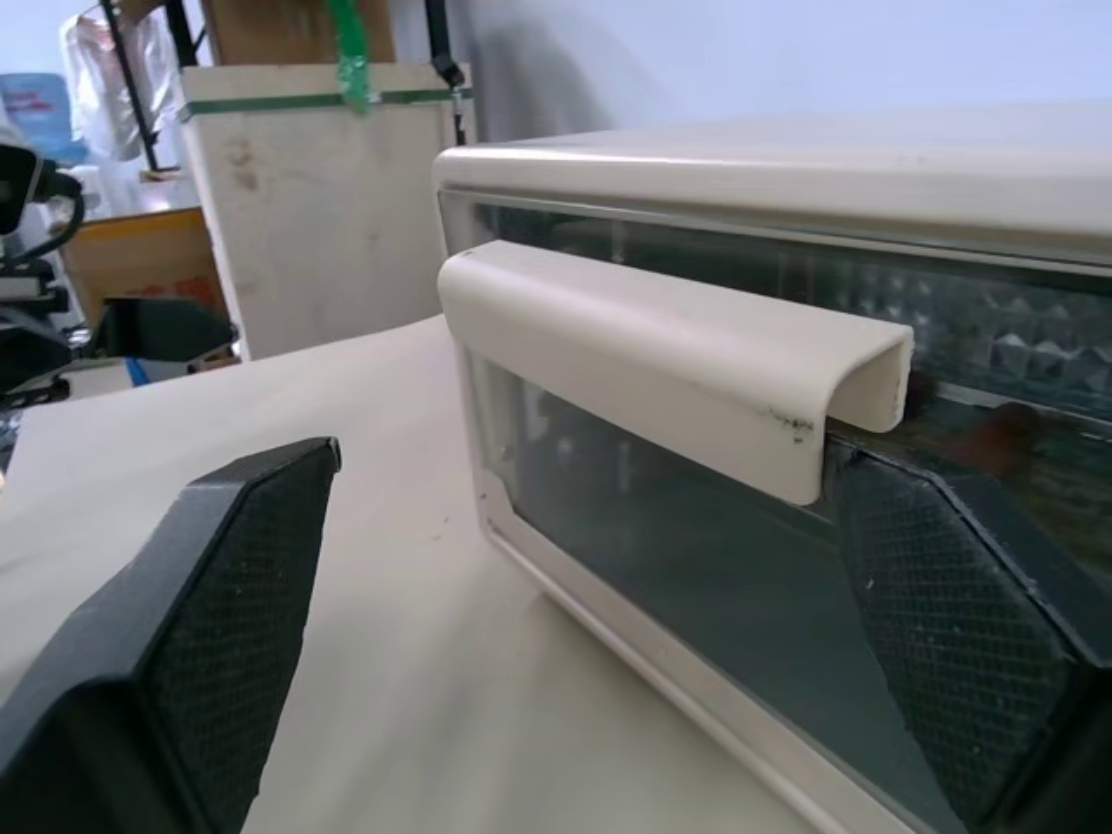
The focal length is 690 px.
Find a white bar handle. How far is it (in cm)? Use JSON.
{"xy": [661, 357], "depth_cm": 12.1}
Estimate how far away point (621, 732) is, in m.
0.241
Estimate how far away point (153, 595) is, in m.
0.061
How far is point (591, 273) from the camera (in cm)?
16.3
